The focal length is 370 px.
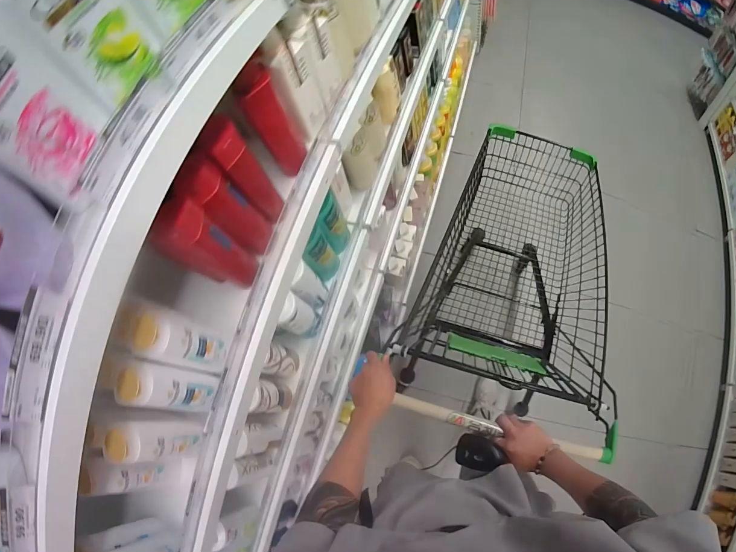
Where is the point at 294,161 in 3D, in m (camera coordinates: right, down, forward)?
(-0.111, -0.174, 0.541)

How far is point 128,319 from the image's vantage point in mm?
325

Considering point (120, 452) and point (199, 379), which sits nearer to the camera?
point (120, 452)

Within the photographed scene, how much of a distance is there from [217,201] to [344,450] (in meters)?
0.39

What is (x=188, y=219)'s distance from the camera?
0.36 metres

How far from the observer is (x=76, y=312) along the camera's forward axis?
0.666ft

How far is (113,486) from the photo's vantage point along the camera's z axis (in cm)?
31.3

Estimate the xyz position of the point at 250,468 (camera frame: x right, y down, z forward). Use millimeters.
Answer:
(-228, 368, 626)

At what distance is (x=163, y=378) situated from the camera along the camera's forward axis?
34.0 centimetres

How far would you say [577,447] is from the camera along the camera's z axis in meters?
0.57

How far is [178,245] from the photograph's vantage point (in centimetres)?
36.0

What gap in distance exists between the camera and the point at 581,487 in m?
0.43

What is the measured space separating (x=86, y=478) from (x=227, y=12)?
1.627ft

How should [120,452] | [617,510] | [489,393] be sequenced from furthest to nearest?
[489,393] → [617,510] → [120,452]

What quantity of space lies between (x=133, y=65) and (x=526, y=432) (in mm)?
732

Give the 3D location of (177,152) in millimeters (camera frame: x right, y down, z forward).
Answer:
(-153, -101, 261)

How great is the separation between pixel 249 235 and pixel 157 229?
0.477 ft

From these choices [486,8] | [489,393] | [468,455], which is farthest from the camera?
[486,8]

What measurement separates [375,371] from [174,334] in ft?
1.26

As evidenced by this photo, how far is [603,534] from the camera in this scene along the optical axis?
0.24 meters

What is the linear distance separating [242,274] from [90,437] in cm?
29.8

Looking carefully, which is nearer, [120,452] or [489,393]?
[120,452]

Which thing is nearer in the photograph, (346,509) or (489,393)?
(346,509)
